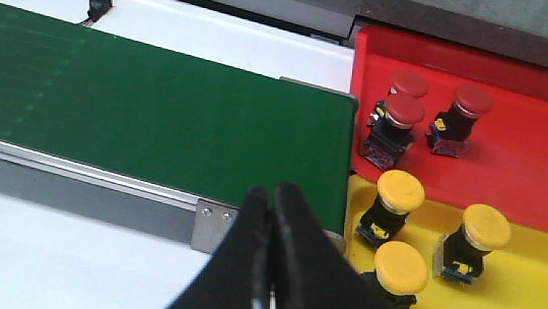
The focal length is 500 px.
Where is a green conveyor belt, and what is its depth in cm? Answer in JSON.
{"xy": [167, 118], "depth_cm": 41.5}
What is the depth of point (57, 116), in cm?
39.6
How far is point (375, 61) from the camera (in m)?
0.63
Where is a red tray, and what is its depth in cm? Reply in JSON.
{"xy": [529, 164], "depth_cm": 54.9}
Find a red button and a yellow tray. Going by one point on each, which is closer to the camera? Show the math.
Red button: pixel (409, 82), depth ≈ 49.4 cm
Yellow tray: pixel (533, 294), depth ≈ 43.3 cm
Depths: 43.3 < 49.4
Closer to the camera: yellow tray
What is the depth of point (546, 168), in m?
0.55
